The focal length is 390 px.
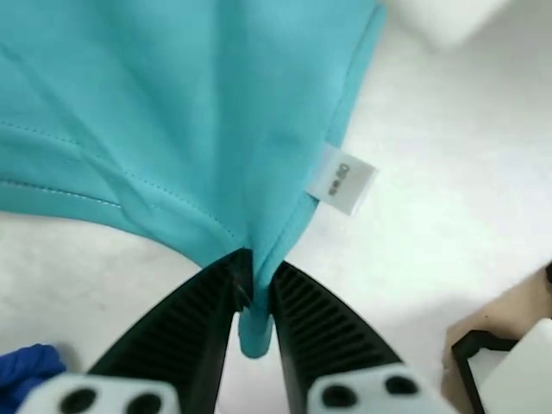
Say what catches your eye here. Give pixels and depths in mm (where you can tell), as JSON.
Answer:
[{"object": "small white label", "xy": [344, 178]}, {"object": "teal shirt", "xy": [172, 111], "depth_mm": 137}]

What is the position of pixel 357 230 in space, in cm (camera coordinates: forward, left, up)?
(15.5, -3.3, -0.9)

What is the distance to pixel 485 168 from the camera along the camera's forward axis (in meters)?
0.144

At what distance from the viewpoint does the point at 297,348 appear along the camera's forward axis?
9.0 cm

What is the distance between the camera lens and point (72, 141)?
0.142 m

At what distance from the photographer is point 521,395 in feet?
0.464

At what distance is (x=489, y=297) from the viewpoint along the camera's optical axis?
167 millimetres

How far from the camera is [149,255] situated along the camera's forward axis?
0.162 metres

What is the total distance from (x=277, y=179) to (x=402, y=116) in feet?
0.164

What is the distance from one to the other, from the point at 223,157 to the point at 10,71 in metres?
0.078

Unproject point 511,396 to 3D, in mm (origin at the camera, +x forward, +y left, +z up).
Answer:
(144, -88, -70)

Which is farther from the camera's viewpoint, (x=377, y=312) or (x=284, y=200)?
(x=377, y=312)

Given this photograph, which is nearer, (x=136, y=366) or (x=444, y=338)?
(x=136, y=366)

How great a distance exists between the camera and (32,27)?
0.420 ft

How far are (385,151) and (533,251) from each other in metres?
0.075

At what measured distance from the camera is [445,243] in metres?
0.157

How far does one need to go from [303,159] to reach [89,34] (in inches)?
3.22

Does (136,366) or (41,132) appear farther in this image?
(41,132)
